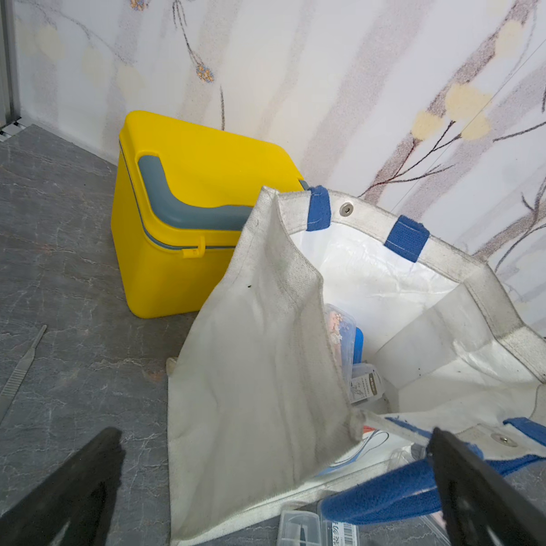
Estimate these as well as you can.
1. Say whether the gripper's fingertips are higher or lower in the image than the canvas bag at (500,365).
lower
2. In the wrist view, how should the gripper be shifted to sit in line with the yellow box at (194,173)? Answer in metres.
0.076 meters to the left and 0.034 meters up
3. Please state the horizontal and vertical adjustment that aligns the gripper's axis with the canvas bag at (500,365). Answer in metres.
0.218 meters to the right and 0.123 meters down
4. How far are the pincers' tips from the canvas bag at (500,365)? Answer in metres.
0.298 meters
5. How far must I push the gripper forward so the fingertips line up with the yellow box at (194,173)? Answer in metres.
0.229 meters
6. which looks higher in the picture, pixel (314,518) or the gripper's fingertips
the gripper's fingertips
